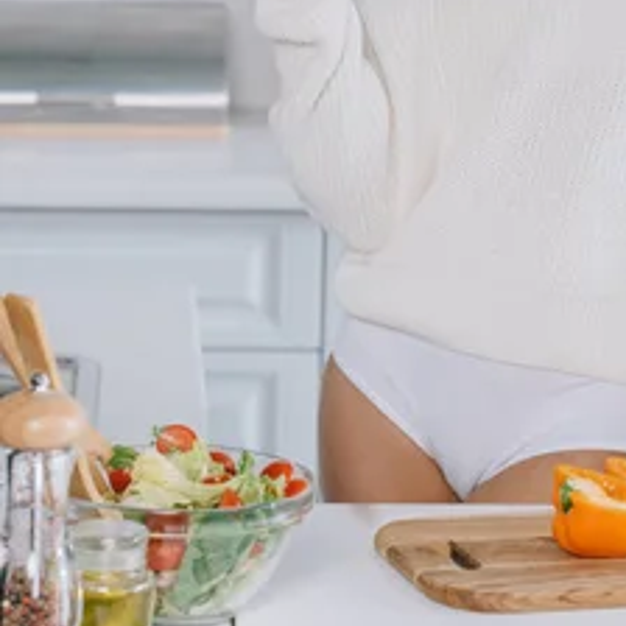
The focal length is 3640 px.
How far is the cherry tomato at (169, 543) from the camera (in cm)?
252.8
